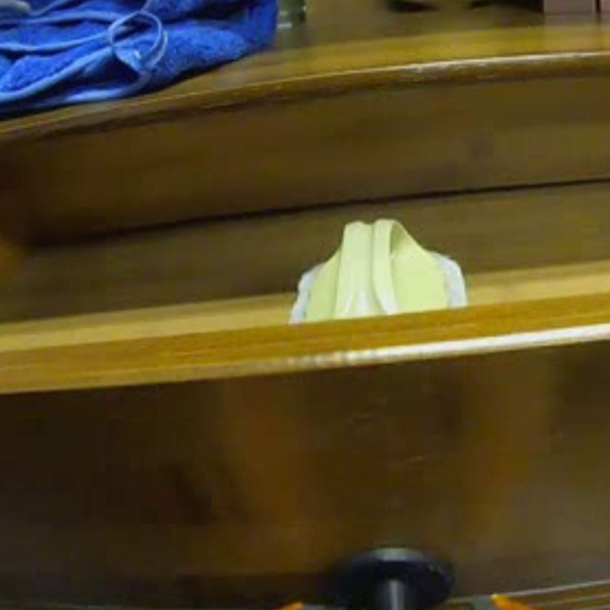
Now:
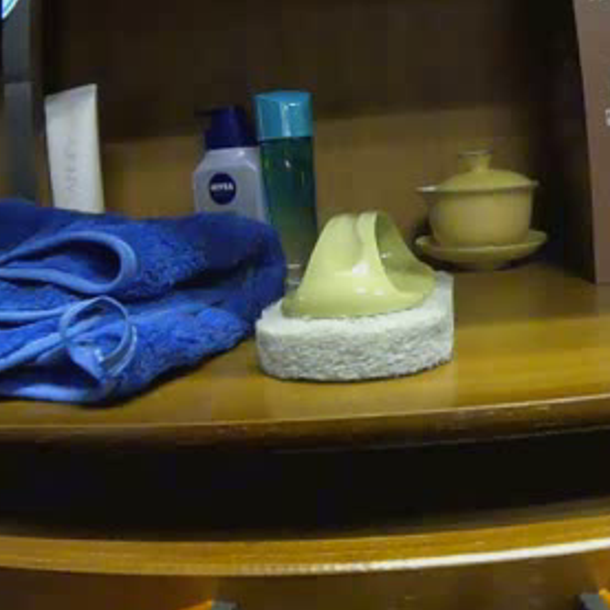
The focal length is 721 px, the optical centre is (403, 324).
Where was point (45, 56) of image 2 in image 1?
out of view
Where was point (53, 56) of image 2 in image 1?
out of view
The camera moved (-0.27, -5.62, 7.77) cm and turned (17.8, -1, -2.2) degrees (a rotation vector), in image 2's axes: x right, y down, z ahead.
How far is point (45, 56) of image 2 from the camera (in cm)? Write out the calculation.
In image 1: out of view, so can't triangulate
Depth ≈ 48.3 cm
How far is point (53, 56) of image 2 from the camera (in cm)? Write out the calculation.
In image 1: out of view, so can't triangulate
Depth ≈ 50.0 cm
